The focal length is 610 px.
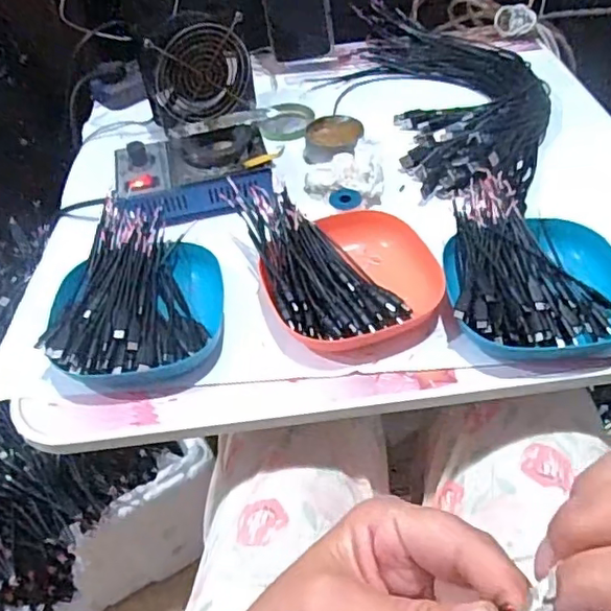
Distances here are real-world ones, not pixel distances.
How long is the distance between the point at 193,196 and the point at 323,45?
34.4 centimetres

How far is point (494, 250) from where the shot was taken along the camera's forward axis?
19.03 inches

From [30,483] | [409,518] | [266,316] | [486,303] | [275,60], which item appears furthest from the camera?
[275,60]

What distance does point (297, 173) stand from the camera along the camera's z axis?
2.114 ft

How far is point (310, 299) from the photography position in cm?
47.1

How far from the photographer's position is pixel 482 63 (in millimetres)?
735

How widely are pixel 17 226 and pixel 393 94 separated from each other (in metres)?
0.578

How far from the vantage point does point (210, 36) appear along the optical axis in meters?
0.661

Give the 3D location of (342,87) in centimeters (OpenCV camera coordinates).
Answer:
(4.6, -27.3, 76.0)

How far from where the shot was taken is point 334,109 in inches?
28.30

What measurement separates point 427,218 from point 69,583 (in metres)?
0.628

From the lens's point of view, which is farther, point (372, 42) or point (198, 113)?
point (372, 42)

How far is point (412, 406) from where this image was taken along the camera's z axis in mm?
444

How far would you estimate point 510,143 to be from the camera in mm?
595

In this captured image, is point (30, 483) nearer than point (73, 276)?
No

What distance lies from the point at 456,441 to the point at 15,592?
54.9 cm

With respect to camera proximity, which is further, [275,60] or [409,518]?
[275,60]

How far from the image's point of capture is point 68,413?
1.497 ft

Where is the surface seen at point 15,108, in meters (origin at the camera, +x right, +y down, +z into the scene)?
(-0.390, -0.265, 0.818)

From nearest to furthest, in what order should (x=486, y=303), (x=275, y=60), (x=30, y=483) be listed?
(x=486, y=303) → (x=30, y=483) → (x=275, y=60)

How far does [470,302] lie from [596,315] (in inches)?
3.91

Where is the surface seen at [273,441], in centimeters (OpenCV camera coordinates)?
(-2.6, 10.9, 49.0)

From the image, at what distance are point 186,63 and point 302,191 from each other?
20.0cm
